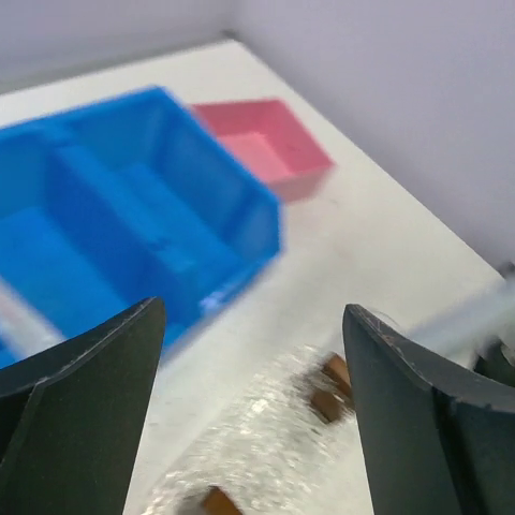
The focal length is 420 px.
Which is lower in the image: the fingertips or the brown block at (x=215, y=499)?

The brown block at (x=215, y=499) is lower in the image.

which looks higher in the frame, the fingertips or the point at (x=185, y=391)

The fingertips are higher in the frame.

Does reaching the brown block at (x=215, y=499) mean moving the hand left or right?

The brown block at (x=215, y=499)? left.

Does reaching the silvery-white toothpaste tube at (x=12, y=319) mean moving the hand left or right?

The silvery-white toothpaste tube at (x=12, y=319)? left.

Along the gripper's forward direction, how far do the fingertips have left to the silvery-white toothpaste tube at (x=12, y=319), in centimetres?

I'd say 10.7 cm.

